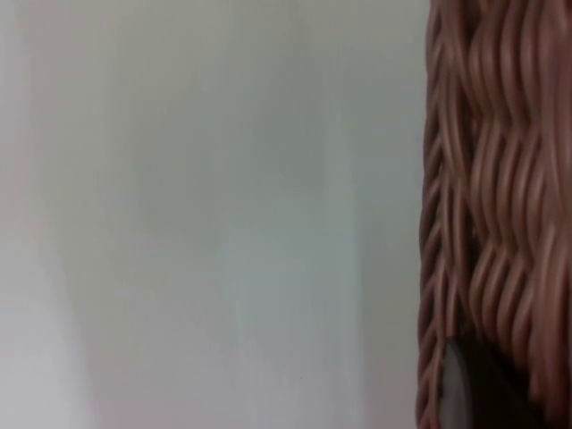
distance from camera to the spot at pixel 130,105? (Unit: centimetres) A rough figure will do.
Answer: 18
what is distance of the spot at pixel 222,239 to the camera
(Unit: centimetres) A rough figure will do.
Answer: 20
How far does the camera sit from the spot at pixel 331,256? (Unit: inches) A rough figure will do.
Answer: 9
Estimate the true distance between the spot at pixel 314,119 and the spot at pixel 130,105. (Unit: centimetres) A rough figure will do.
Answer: 7
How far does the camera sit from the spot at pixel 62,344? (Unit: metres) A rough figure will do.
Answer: 0.18
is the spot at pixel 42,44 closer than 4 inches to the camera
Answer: no
